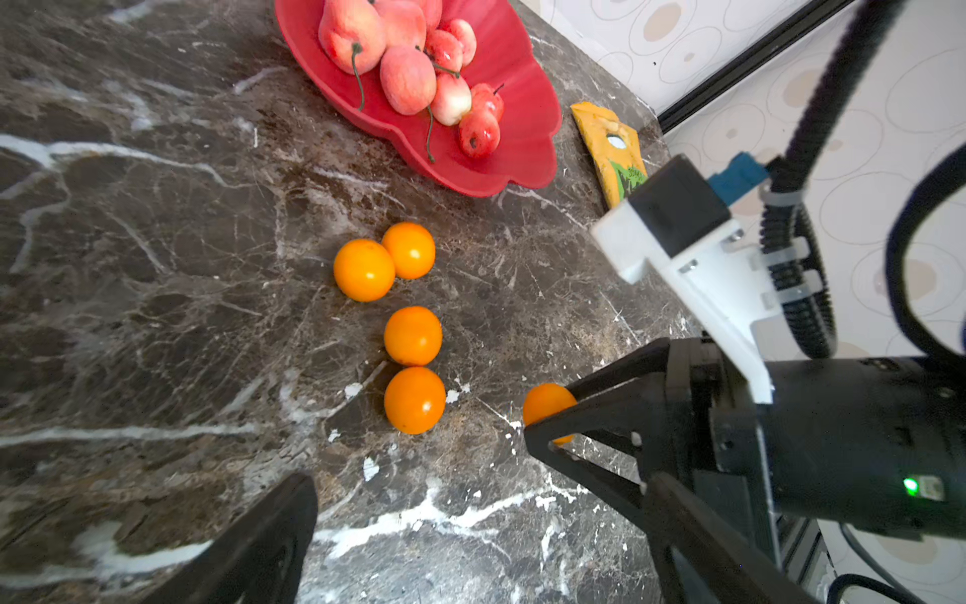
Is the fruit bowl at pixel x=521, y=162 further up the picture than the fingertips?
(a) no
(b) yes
b
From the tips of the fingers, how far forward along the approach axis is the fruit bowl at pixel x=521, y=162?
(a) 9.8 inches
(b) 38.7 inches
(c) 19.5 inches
a
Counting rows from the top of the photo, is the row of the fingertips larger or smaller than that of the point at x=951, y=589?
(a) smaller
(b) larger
a
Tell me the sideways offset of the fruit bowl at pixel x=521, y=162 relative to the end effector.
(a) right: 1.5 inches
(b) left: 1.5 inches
a
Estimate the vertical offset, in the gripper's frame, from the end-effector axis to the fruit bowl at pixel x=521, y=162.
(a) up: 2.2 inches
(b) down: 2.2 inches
a
